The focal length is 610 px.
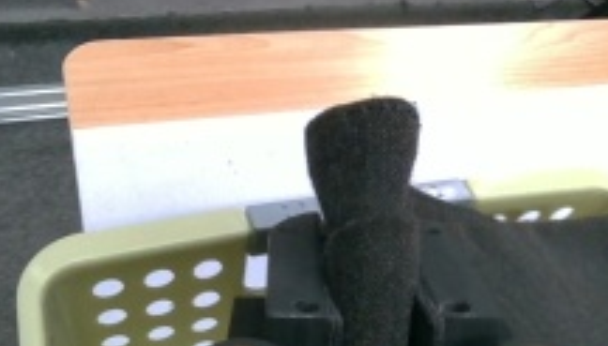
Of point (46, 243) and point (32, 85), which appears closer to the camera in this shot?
point (46, 243)

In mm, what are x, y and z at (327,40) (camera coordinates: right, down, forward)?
(16, -90, 433)

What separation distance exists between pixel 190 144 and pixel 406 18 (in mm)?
1334

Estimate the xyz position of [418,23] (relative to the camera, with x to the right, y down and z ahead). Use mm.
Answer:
(280, -365, 1556)

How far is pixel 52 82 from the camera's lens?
1.198m

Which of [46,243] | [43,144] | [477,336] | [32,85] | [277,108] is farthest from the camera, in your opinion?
[32,85]

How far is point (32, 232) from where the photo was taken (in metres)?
0.968

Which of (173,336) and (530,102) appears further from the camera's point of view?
(530,102)

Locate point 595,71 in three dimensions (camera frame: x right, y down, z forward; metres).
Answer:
(0.216, -0.074, 0.465)

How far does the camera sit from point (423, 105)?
37.3 centimetres

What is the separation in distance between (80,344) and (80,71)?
221 mm

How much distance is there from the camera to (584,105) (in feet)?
1.323

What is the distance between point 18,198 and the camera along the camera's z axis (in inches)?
39.66

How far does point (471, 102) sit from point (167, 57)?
191mm

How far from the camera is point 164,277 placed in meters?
0.184

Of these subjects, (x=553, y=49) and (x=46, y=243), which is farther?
(x=46, y=243)

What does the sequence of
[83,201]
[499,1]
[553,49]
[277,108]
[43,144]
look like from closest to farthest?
[83,201] → [277,108] → [553,49] → [43,144] → [499,1]

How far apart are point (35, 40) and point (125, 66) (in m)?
1.015

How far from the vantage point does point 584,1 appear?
1.777 metres

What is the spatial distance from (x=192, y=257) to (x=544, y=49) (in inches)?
14.98

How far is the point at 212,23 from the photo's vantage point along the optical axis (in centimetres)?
140.6

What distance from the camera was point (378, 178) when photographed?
0.331 ft

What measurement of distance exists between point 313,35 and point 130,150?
0.179m
